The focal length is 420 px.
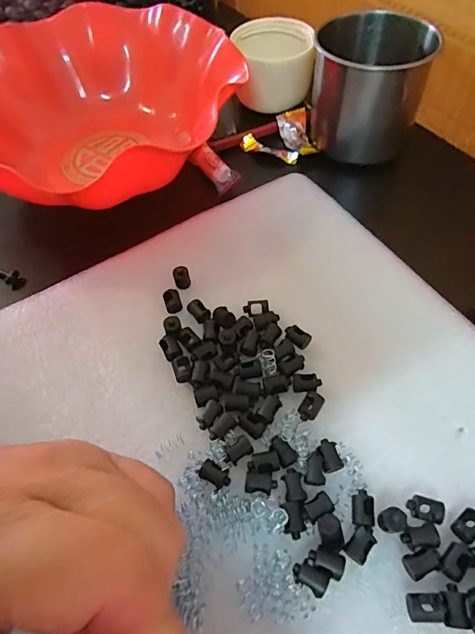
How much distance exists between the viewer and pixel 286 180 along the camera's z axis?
0.313m

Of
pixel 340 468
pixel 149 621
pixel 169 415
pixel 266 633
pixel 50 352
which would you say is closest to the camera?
pixel 149 621

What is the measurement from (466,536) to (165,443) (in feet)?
0.461

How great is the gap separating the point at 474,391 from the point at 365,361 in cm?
5.6

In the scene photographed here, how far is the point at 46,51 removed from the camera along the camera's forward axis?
1.154 ft

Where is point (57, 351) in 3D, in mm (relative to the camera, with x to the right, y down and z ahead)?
(-104, 20, 243)

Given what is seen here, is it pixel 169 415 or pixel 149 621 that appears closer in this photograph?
pixel 149 621

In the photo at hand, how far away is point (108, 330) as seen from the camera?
250mm

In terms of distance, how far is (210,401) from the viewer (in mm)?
213

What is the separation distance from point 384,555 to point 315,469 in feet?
0.147

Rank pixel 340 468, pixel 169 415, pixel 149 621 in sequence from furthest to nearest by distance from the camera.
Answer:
1. pixel 169 415
2. pixel 340 468
3. pixel 149 621

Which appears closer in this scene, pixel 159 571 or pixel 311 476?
pixel 159 571

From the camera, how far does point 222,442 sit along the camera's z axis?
0.204m

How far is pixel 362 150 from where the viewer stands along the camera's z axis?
324 millimetres

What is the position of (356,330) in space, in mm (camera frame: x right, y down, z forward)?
(69, 8, 243)

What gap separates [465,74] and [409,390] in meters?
0.248

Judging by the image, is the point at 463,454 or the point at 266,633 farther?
the point at 463,454

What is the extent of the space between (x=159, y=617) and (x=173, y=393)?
0.124 metres

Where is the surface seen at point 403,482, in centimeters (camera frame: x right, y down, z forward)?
(7.9, 7.9, 19.9)

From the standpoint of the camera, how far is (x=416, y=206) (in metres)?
0.353

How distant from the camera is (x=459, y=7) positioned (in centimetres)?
29.3

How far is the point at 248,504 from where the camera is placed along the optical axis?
0.190m

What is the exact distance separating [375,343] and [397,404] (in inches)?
1.43
